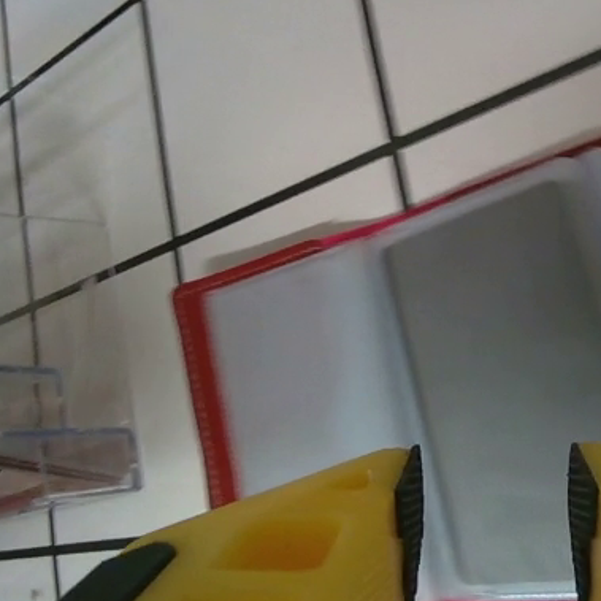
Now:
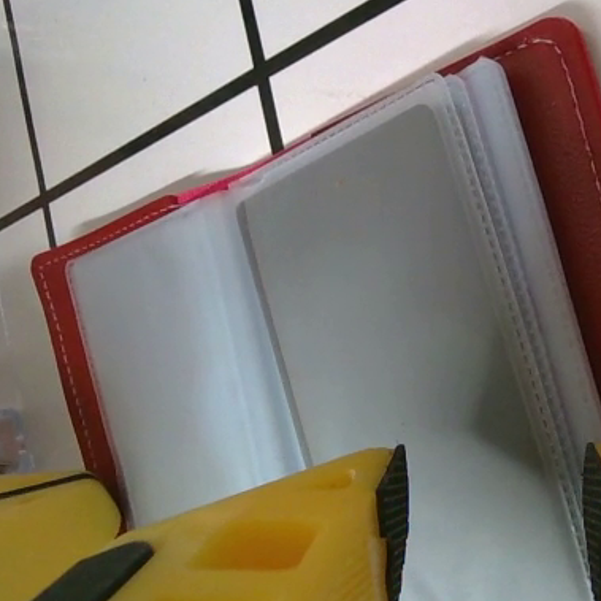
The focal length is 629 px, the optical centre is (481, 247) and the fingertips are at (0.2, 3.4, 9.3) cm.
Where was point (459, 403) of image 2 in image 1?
[577, 410]
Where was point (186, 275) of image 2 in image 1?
[325, 306]
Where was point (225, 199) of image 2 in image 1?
[367, 244]
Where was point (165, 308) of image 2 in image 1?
[303, 334]
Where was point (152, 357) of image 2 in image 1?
[287, 376]
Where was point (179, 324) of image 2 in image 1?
[317, 347]
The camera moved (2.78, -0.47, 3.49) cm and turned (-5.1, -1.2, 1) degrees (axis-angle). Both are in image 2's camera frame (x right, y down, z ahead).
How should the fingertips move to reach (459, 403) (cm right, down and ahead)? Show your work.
Same point in image 1: (577, 410)
Lens distortion: small
With the camera's turn undone = (577, 410) rotated by (5.1, 1.2, -1) degrees = (591, 350)
Shift in x = 591 - 459 = 132 px
Pixels from centre = 591 - 481 = 110 px
Depth = (focal length * move right - pixels from centre * move ahead) / shift = (629 * 2.78 - 110 * 3.49) / 132 = (1748.62 - 383.9) / 132 = 1364.72 / 132 = 10.3 cm
Right of the camera = (x - centre x) * depth / focal length = (459 - 481) * 10.3 / 629 = -0.4 cm
Down from the camera = (y - centre y) * depth / focal length = (403 - 247) * 10.3 / 629 = 2.6 cm
Offset = (right, down, depth) - fingertips = (-0.4, 2.6, 10.3) - (0.2, 3.4, 9.3) = (-0.6, -0.8, 1.0) cm
Is that point where the fingertips would close? maybe
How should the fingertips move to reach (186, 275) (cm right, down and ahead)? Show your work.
Same point in image 1: (325, 306)
Lens distortion: small
With the camera's turn undone = (325, 306) rotated by (5.1, 1.2, -1) degrees = (340, 252)
Shift in x = 340 - 186 = 154 px
Pixels from centre = 340 - 481 = -141 px
Depth = (focal length * move right - pixels from centre * move ahead) / shift = (629 * 2.78 - (-141) * 3.49) / 154 = (1748.62 - (-492.09)) / 154 = 2240.71 / 154 = 14.6 cm
Right of the camera = (x - centre x) * depth / focal length = (186 - 481) * 14.6 / 629 = -6.8 cm
Down from the camera = (y - centre y) * depth / focal length = (275 - 247) * 14.6 / 629 = 0.6 cm
Offset = (right, down, depth) - fingertips = (-6.8, 0.6, 14.6) - (0.2, 3.4, 9.3) = (-7.0, -2.8, 5.3) cm
Is that point where the fingertips would close? no
